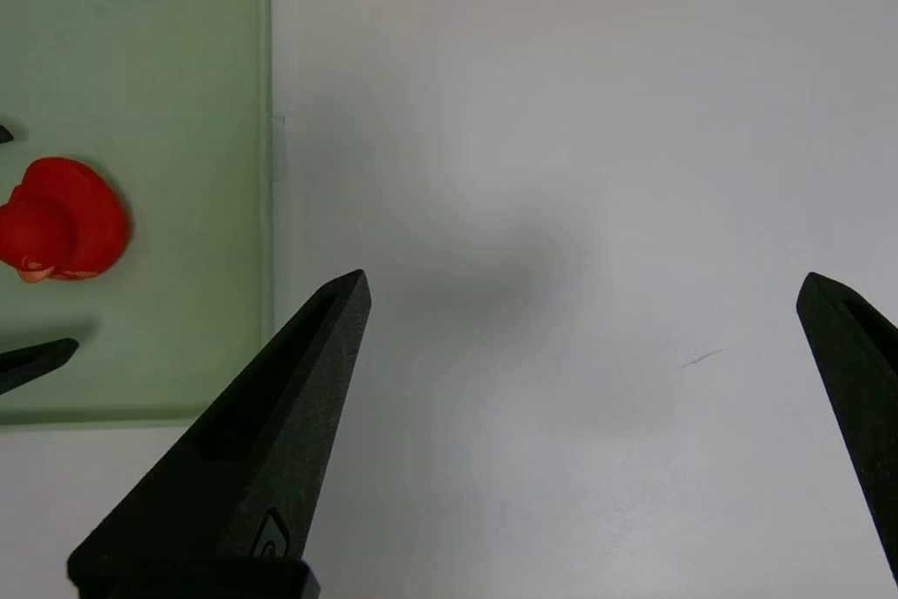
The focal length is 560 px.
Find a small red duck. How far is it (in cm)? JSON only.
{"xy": [55, 218], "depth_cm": 22.2}
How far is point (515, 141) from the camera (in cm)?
27.1
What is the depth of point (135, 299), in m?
0.253
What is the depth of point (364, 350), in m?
0.261
